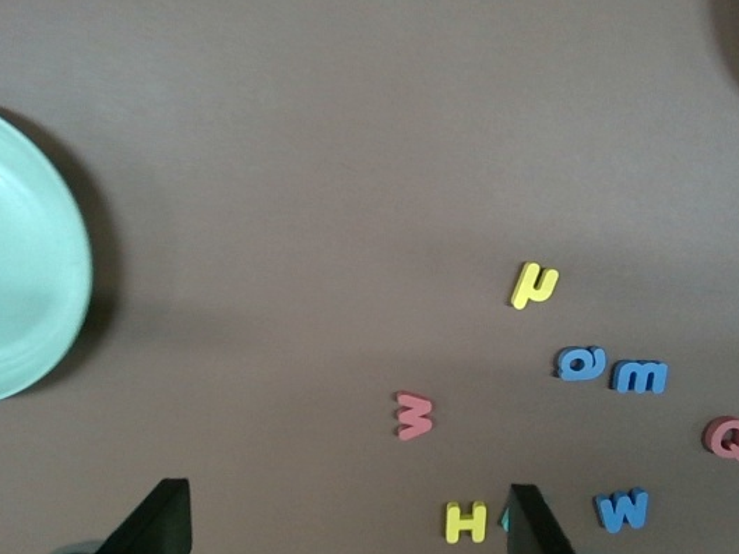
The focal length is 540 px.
Q1. Gripper needs to face the green plate at 11,253. What's the shift across and up/down, in inches?
A1. 9.1 in to the left and 3.1 in up.

Q2. How far in the gripper's pointing direction does the green plate at 11,253 lie beyond the fingertips, in inches?
A2. Something like 7.5 in.

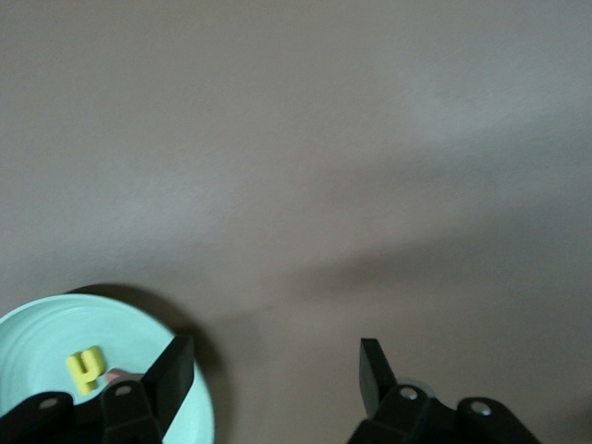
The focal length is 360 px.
Q3. How far in the gripper's pointing direction does the green plate at 46,330 lie beyond the fingertips, in inches?
A3. Something like 4.7 in.

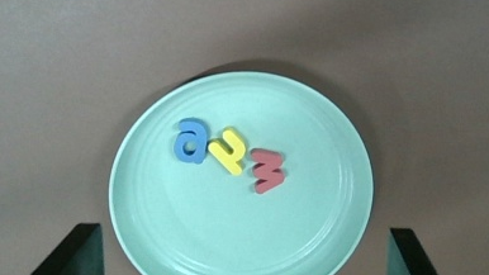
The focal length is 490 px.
Q4. How far in the gripper's pointing direction does the green plate at 224,246 lie beyond the fingertips, in inches?
A4. Something like 9.0 in.

